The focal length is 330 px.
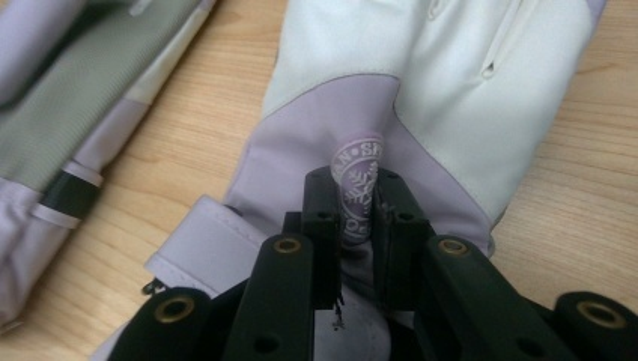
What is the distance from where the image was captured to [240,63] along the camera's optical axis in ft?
0.566

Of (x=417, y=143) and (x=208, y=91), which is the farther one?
(x=208, y=91)

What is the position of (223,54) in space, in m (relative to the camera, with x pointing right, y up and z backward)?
(-0.051, 0.069, -0.177)

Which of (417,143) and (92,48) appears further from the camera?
(92,48)

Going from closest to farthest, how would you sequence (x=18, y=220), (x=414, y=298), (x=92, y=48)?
(x=414, y=298) < (x=18, y=220) < (x=92, y=48)

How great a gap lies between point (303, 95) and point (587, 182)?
112 millimetres

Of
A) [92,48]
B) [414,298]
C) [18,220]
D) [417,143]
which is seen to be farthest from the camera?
[92,48]

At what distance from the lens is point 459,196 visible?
0.326 feet

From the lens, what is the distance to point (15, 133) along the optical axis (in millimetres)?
139

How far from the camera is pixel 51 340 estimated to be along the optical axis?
0.135 meters

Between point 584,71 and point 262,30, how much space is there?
154 millimetres

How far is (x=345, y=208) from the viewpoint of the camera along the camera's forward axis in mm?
93

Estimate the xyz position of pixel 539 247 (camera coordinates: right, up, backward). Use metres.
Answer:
(0.080, -0.024, -0.117)

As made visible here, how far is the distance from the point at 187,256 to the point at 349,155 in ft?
0.174

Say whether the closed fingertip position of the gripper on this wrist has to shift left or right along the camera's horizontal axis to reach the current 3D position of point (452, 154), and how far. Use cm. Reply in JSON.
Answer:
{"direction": "right", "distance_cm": 3.2}

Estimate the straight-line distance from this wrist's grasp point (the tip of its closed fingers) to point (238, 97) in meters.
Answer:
0.088

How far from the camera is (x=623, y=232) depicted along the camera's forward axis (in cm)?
11.4

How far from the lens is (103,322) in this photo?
0.134m

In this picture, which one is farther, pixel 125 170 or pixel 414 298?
pixel 125 170

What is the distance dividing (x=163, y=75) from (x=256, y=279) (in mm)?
144

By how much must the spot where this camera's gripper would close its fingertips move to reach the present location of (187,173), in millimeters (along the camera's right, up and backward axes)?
(-70, 12, -40)

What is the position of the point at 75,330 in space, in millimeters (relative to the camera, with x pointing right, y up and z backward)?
(-100, -62, -135)

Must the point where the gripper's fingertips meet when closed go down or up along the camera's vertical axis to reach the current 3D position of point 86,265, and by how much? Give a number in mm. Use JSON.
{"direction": "down", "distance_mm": 29}

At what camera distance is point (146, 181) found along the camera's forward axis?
0.155 m

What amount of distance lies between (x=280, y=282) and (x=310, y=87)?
2.31 inches

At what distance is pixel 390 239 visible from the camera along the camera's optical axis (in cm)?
7.6

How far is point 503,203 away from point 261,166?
3.17 inches
